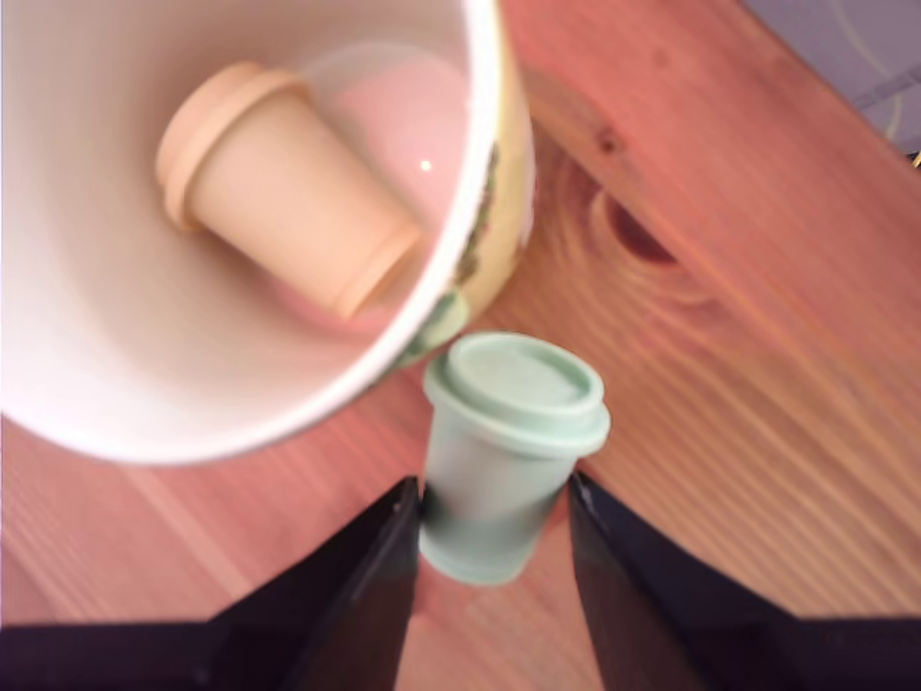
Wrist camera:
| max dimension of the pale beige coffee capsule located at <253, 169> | 0.046 m. |
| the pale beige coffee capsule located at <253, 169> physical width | 0.029 m. |
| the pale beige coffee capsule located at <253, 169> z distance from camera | 0.114 m. |
